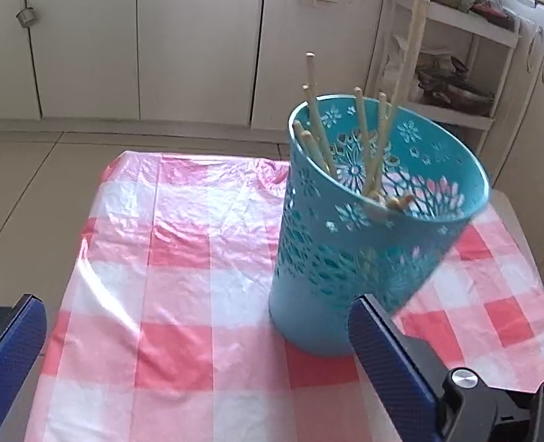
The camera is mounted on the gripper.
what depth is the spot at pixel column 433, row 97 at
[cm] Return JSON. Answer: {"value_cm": 95.0}
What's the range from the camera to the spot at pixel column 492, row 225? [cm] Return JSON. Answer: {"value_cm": 43.4}
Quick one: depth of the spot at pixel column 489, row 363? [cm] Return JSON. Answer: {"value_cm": 28.5}
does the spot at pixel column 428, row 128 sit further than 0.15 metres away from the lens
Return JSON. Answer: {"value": true}
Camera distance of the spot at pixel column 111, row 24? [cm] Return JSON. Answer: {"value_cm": 92.1}
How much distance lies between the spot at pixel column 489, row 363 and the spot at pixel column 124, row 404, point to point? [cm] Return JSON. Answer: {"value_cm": 30.5}
